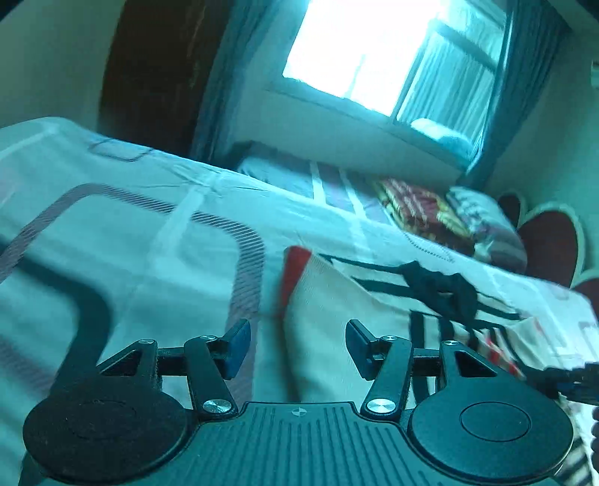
Can you see whether the patterned bed sheet near (124, 239) or point (401, 290) is farther from the camera? Not visible? Then just say 'N/A'.

point (401, 290)

Point to a dark wooden door. Not visible? Then just say 'N/A'.

(157, 71)

What depth would a depth sensor at the camera report for point (319, 179)? A rough figure will do.

~148 centimeters

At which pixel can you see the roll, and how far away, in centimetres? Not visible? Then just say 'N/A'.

N/A

